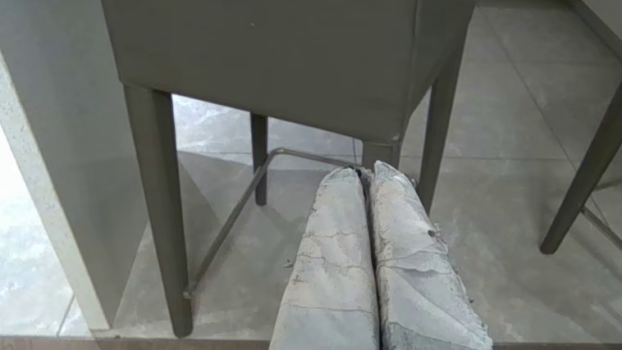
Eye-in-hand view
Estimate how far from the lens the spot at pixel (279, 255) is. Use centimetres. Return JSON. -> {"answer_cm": 116.3}
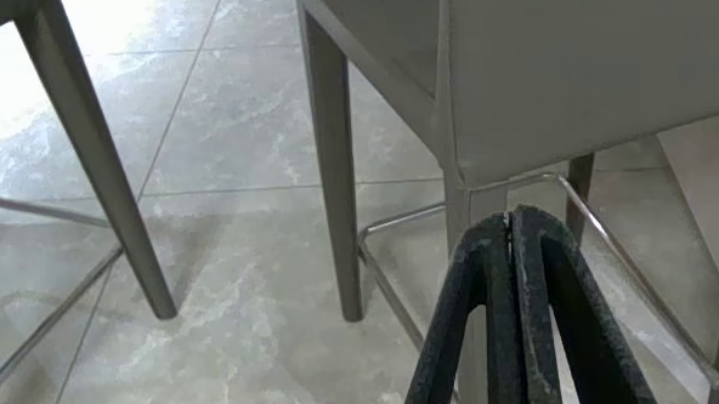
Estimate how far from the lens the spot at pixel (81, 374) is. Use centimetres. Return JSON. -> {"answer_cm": 117.0}
